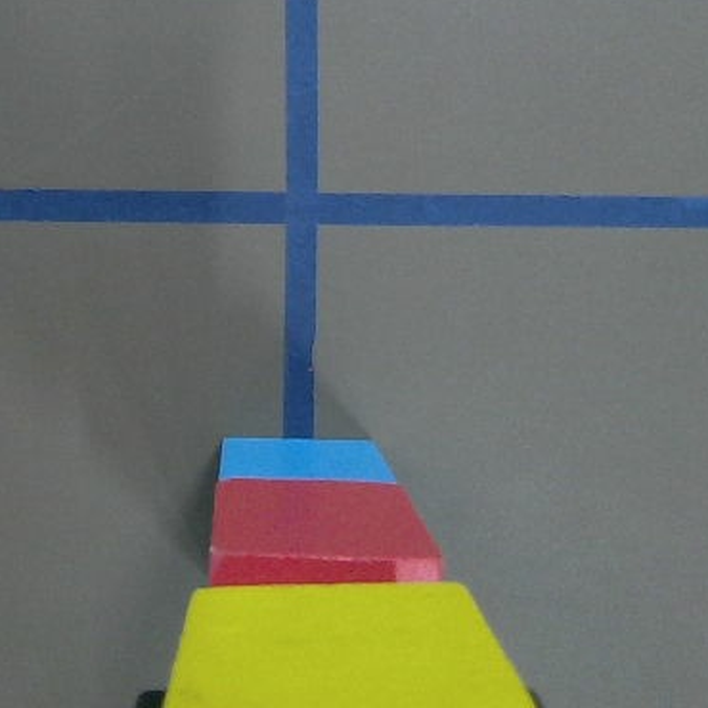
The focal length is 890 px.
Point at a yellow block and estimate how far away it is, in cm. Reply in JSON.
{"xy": [314, 645], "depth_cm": 14.8}
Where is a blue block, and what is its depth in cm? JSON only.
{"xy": [249, 458], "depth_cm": 26.2}
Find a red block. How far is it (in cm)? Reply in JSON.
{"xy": [297, 531], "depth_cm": 20.5}
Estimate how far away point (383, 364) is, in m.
0.28
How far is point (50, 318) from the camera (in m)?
0.28
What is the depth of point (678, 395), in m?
0.29
